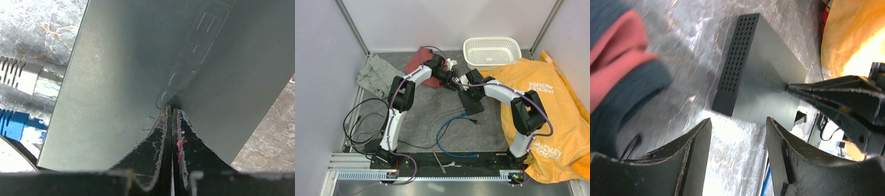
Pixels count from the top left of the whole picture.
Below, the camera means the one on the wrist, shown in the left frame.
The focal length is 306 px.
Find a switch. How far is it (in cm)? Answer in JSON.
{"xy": [194, 20], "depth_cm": 12.9}
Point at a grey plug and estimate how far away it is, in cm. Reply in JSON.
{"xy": [14, 70], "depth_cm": 14.6}
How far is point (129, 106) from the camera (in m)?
0.147
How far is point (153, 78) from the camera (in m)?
0.141
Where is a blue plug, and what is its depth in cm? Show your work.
Location: (5, 119)
Edge pixels: (10, 138), (15, 111)
Apparent size = √((15 - 10)² + (138 - 111)²) = 27 px
True size ≈ 1.5 cm
Depth = focal length × true size / apparent size = 306 × 1.5 / 27 = 17.0 cm
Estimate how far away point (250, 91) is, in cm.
14.7
